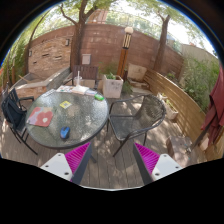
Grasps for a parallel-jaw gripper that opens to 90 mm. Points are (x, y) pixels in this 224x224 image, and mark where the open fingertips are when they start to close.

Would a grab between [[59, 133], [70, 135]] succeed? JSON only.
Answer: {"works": true}

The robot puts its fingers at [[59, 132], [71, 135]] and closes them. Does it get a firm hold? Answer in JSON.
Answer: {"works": true}

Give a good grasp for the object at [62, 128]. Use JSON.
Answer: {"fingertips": [[60, 133], [70, 134]]}

